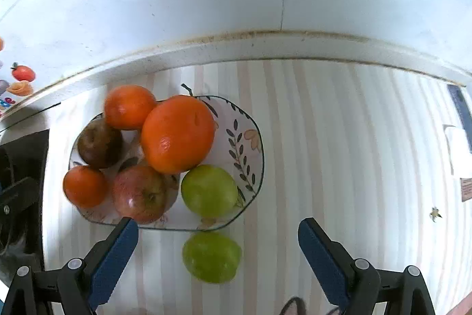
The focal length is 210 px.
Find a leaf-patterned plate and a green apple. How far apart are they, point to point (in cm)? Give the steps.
Leaf-patterned plate: at (249, 148), depth: about 23.6 cm
Green apple: at (209, 190), depth: about 19.3 cm
Gap across the image: about 6.1 cm
Depth gap = 23.6 - 19.3 = 4.3 cm
Total distance = sqrt(gap across the image^2 + depth gap^2) = sqrt(6.1^2 + 4.3^2) = 7.5 cm
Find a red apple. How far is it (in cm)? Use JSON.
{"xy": [139, 194], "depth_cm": 19.7}
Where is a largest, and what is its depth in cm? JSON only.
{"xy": [178, 134], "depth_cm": 19.3}
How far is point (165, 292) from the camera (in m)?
0.229
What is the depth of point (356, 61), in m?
0.261
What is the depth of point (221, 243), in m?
0.195
